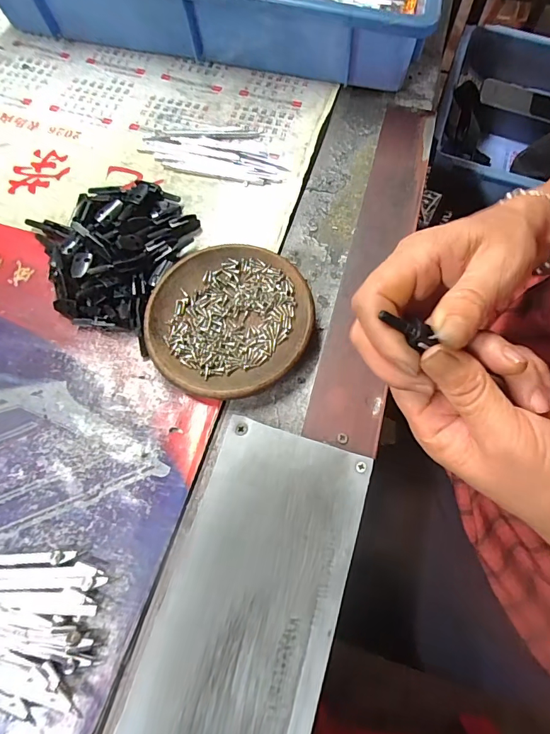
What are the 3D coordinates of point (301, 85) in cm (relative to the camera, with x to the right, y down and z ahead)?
(2.7, -27.9, 38.4)

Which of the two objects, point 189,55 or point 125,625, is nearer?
point 125,625

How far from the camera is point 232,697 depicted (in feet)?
0.793

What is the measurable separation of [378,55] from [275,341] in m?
0.271

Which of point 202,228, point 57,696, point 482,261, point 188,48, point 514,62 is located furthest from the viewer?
point 514,62

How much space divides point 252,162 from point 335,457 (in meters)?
0.255

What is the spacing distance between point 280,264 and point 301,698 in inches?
10.02

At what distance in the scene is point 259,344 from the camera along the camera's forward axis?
30.0 centimetres

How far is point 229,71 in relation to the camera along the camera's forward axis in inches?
15.49

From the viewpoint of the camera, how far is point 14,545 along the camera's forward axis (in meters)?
0.278

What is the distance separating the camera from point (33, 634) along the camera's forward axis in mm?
259

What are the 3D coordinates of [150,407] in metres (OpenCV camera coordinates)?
(-0.080, 0.024, 0.297)

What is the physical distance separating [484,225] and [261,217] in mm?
190

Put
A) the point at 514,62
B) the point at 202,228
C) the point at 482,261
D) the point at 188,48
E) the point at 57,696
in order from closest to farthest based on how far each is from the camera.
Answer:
the point at 482,261 < the point at 57,696 < the point at 202,228 < the point at 188,48 < the point at 514,62

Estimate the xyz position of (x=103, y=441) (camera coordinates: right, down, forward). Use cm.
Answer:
(-10.8, 4.5, 29.2)

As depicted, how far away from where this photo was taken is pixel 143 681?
0.245 metres

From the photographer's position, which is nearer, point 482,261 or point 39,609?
point 482,261

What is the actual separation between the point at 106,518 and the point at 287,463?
4.44 inches

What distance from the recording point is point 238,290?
1.032 ft

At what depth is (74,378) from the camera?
0.306 m

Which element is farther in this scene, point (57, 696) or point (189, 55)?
point (189, 55)

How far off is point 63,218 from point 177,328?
0.147 meters

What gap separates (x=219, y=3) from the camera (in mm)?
335
